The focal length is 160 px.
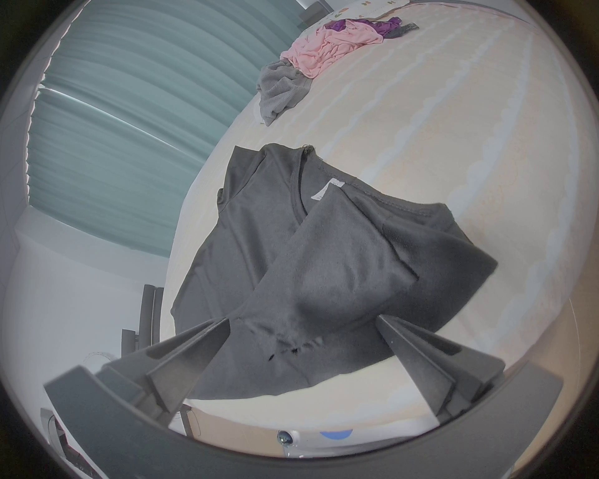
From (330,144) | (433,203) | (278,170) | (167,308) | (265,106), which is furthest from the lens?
(167,308)

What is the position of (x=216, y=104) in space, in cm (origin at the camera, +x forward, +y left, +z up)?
(102.6, 70.8, 114.3)

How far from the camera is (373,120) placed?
0.496 feet

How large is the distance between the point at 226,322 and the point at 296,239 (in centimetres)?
9.0

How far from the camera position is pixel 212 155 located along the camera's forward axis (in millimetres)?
924

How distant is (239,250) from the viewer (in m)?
0.234

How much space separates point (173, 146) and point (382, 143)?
1.759 meters

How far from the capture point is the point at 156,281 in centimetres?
183.1

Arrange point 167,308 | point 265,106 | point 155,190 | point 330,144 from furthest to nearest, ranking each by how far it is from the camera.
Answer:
point 155,190
point 167,308
point 265,106
point 330,144

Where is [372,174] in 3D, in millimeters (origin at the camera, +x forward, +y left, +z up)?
(137, -68, 61)

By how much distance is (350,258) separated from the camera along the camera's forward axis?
0.376ft

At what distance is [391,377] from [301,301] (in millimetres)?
89

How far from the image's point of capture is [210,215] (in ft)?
1.375

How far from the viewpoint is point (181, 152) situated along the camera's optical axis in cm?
119.6

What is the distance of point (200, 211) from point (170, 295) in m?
0.389

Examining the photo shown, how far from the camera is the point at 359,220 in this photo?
0.390 ft

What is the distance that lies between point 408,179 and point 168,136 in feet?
5.880

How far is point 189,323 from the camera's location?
12.05 inches

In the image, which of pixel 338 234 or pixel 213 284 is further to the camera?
pixel 213 284

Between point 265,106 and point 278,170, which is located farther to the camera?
point 265,106

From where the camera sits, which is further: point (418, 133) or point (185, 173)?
point (185, 173)

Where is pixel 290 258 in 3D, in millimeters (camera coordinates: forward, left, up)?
(149, 8, -18)

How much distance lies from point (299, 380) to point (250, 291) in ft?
0.374
